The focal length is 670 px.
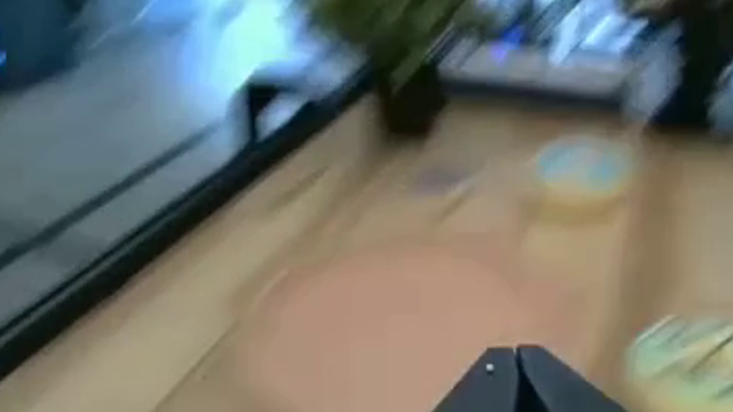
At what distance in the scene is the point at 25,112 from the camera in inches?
121.16

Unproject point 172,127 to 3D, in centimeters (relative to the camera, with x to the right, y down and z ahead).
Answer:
(-76.2, -30.7, 286.3)

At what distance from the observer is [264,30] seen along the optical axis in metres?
4.087

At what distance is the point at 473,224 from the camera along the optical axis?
545 mm

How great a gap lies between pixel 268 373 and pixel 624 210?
341 millimetres

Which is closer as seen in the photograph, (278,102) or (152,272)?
(152,272)

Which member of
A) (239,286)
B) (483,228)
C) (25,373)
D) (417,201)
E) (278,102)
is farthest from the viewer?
(278,102)

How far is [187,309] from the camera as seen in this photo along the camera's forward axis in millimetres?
462

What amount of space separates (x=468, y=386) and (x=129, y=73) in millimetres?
3667

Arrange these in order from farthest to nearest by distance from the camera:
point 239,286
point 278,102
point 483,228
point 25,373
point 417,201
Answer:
point 278,102, point 417,201, point 483,228, point 239,286, point 25,373

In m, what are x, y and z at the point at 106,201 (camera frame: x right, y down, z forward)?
(-0.837, -0.006, 2.336)

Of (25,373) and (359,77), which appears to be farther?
(359,77)

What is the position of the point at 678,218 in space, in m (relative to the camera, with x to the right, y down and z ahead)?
(0.261, 0.010, 0.535)

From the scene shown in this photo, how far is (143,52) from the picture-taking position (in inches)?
150.13

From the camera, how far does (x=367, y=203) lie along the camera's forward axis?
583 millimetres

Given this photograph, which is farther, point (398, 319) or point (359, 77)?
point (359, 77)

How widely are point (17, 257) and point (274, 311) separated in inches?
74.56

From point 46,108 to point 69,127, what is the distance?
0.836 feet

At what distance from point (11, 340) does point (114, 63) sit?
347.5 centimetres

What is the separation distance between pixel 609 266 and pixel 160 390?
317 millimetres

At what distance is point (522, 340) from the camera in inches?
15.89

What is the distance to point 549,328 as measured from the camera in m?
0.400

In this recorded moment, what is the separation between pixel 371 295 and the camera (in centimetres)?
44.4
